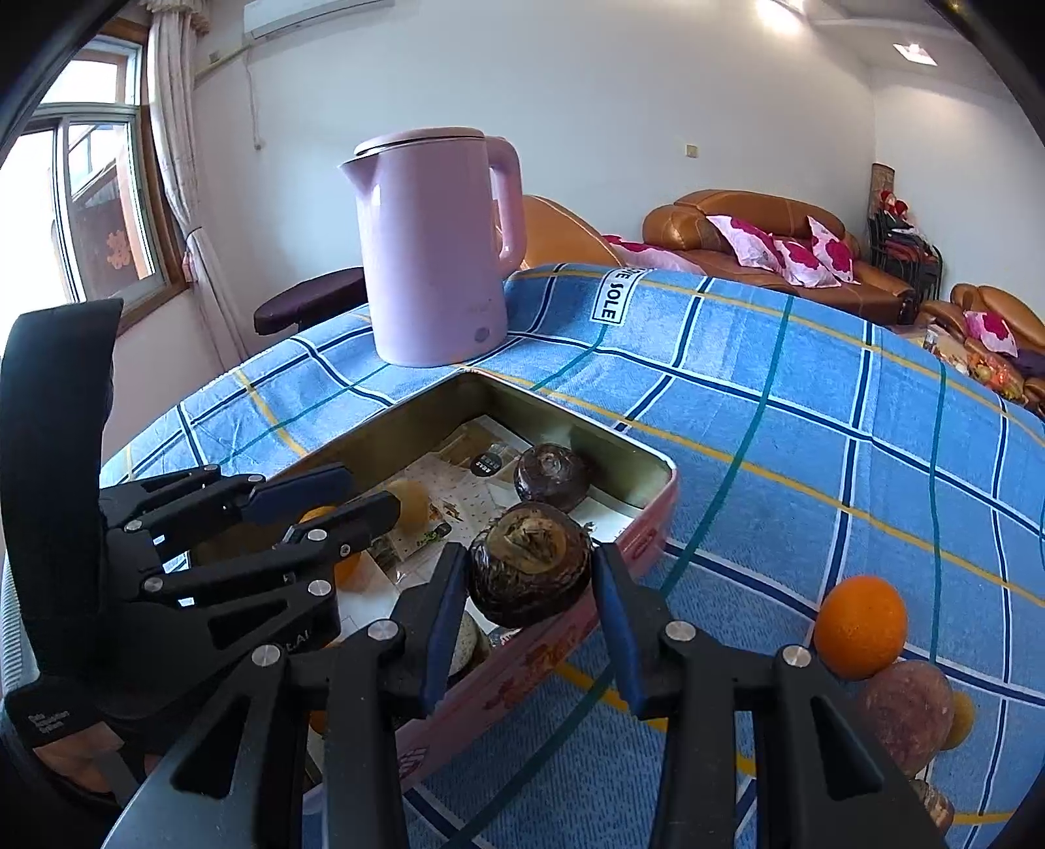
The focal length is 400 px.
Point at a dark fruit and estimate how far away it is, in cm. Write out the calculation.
Position in the image: (531, 561)
Opposite edges: (478, 608), (579, 525)
Size in pixels = sqrt((579 - 478)^2 + (608 - 525)^2) = 131 px
Physical size ≈ 3.8 cm
Depth = focal length * physical size / size in pixels = 400 * 3.8 / 131 = 11.6 cm
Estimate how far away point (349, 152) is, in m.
1.460
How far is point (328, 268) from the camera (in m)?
1.782
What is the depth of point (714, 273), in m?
1.563
